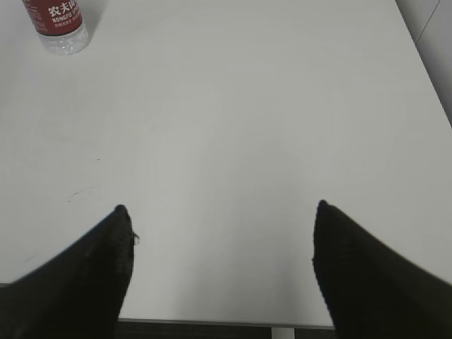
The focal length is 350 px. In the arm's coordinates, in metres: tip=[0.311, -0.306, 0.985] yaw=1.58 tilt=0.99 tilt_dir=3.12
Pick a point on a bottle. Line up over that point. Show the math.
Bottle: pixel (57, 19)
Spot straight below the gripper: (208, 317)
Gap right in the image ≈ -0.192 m
Gap up in the image ≈ 0.338 m
Image right, in the arm's axes = (cos(yaw), sin(yaw)) = (cos(1.58), sin(1.58)) = (-0.009, 1.000)
Image up, in the arm's axes = (-sin(yaw), cos(yaw)) = (-1.000, -0.009)
Move = gap right · image right + gap up · image up = -0.192 · (-0.009, 1.000) + 0.338 · (-1.000, -0.009) = (-0.336, -0.195) m
New position = tip + move = (0.311, -0.306) + (-0.336, -0.195) = (-0.025, -0.501) m
Length of the move = √((-0.336)² + (-0.195)²) = 0.388 m
Lined up before the move (within 0.02 m)? 0.388 ≥ 0.02, so no
